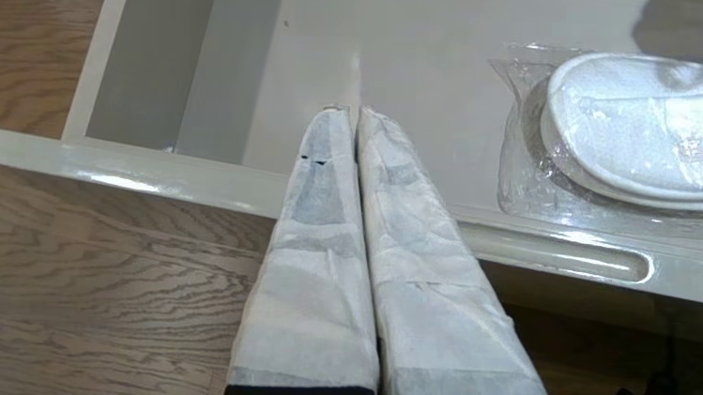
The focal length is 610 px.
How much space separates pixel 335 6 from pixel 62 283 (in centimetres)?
62.4

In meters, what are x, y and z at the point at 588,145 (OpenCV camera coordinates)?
(0.178, -0.040, 0.475)

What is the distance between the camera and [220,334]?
0.87 meters

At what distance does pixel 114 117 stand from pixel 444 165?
26.7cm

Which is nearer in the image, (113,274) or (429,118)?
(429,118)

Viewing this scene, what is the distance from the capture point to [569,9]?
1.772 ft

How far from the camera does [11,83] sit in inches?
37.97

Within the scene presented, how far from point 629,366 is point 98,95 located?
0.76 meters

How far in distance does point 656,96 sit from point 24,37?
95.5cm

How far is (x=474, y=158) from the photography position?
0.52 metres

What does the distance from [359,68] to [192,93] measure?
0.15 m

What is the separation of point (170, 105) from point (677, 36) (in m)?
0.43

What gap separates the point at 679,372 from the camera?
2.780 ft

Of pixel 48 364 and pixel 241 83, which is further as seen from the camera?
pixel 48 364

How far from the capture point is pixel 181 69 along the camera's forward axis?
0.51 meters

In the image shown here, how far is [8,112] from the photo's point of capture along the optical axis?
3.132 ft

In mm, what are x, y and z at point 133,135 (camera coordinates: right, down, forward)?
(-164, -47, 445)

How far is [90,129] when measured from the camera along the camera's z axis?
385 millimetres

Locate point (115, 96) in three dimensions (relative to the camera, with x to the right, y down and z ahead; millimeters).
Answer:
(-164, -71, 408)

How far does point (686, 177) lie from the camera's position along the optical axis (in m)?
0.47
